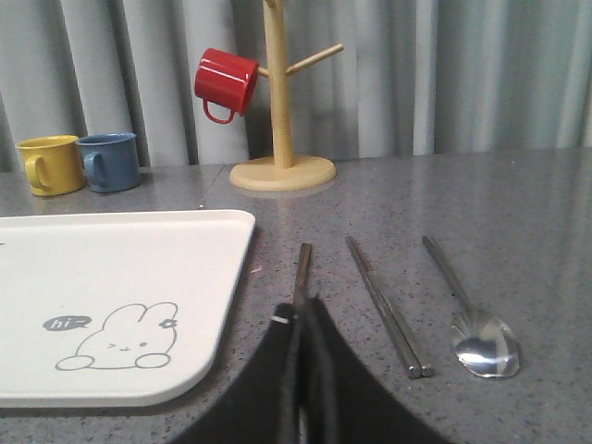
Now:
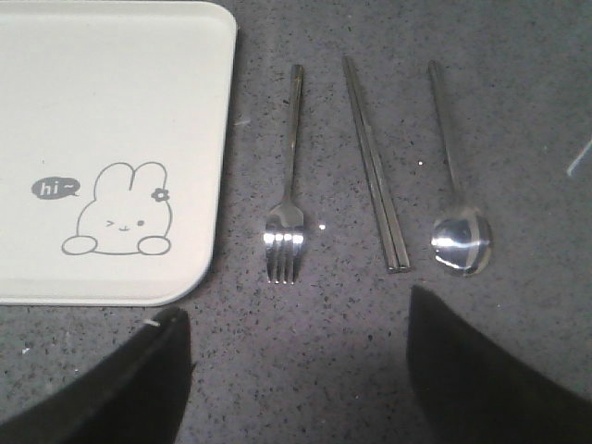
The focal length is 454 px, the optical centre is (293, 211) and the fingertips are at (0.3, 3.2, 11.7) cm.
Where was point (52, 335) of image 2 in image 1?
[15, 442]
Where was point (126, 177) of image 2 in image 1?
[138, 313]
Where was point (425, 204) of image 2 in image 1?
[440, 324]
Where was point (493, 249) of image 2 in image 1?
[523, 355]
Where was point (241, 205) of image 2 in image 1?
[249, 330]
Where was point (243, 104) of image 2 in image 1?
[257, 265]
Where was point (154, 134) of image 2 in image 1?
[172, 285]
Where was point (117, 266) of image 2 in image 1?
[110, 378]
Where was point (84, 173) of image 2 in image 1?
[98, 312]
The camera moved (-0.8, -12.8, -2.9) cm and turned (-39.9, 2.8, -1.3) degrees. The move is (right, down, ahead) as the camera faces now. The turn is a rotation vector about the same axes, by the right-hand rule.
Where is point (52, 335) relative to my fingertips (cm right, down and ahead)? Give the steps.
In image 1: (15, 442)
Lens distortion: small
Without the rotation = (15, 442) rotated by (39.9, -2.8, 1.3) degrees = (7, 102)
Shift in y = 102 - 335 = -233 px
Pixels from centre = 102 - 211 = -109 px
Depth = (focal length * move down - pixels from centre * move ahead) / shift = (454 * (-12.8) - (-109) * (-2.9)) / (-233) = (-5811.2 - 316.1) / (-233) = -6127.3 / (-233) = 26.3 cm
Right of the camera: about -13.8 cm
Down from the camera: about 7.1 cm
From the fingertips = (right, down, depth) - fingertips = (-13.8, 7.1, 26.3) - (0.3, 3.2, 11.7) = (-14.1, 3.9, 14.6) cm
Between the fingers? no
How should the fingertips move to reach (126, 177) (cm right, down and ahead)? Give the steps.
In image 1: (138, 313)
Lens distortion: small
Without the rotation = (138, 313) rotated by (39.9, -2.8, 1.3) degrees = (96, -29)
Shift in y = -29 - 177 = -206 px
Pixels from centre = -29 - 211 = -240 px
Depth = (focal length * move down - pixels from centre * move ahead) / shift = (454 * (-12.8) - (-240) * (-2.9)) / (-206) = (-5811.2 - 696) / (-206) = -6507.2 / (-206) = 31.6 cm
Right of the camera = (x - centre x) * depth / focal length = (126 - 293) * 31.6 / 454 = -11.6 cm
Down from the camera = (y - centre y) * depth / focal length = (177 - 211) * 31.6 / 454 = -2.4 cm
From the fingertips = (right, down, depth) - fingertips = (-11.6, -2.4, 31.6) - (0.3, 3.2, 11.7) = (-11.9, -5.6, 19.9) cm
Between the fingers? no
